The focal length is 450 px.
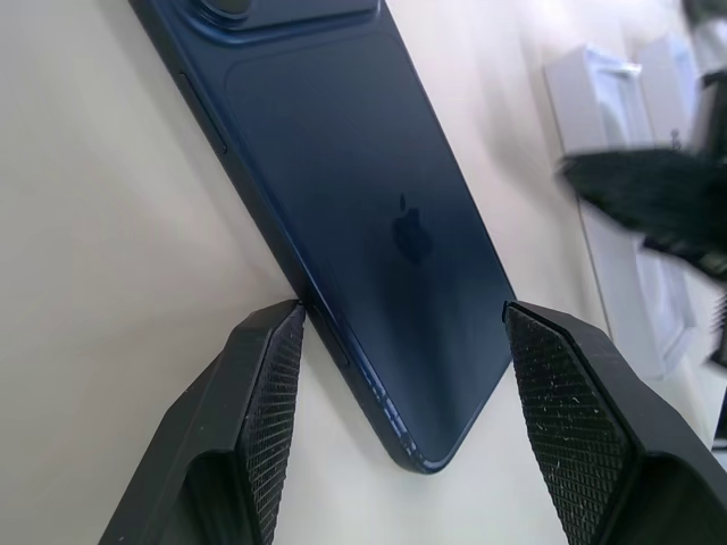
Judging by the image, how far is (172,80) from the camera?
98 millimetres

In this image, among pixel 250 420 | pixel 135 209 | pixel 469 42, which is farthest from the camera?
pixel 469 42

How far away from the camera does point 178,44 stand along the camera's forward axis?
8.9cm

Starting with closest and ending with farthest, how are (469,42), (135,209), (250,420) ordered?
(250,420) < (135,209) < (469,42)

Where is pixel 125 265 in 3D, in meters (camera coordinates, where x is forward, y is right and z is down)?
(0.087, -0.046, -0.002)

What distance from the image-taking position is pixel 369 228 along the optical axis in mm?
119

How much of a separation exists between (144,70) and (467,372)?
0.384 ft

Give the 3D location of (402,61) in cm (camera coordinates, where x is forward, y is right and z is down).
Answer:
(14.1, 1.3, -6.8)

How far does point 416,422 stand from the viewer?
116 millimetres

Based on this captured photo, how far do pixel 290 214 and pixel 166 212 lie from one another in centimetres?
2.6

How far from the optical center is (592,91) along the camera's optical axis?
24.4cm

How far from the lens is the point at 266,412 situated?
0.070 metres

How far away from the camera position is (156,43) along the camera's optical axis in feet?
0.305

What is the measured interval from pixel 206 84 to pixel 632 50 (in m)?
0.412

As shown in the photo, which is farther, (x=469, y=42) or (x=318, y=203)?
(x=469, y=42)

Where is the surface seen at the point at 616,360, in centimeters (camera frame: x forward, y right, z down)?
(6.9, 4.0, 1.3)

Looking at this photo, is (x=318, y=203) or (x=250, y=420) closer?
(x=250, y=420)

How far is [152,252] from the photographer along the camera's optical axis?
0.091 meters

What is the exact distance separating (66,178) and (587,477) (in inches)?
4.07

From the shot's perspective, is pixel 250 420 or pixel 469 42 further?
pixel 469 42

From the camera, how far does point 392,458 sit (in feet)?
0.397

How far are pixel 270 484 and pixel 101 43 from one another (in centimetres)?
9.2

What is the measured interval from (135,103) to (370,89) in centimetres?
6.5
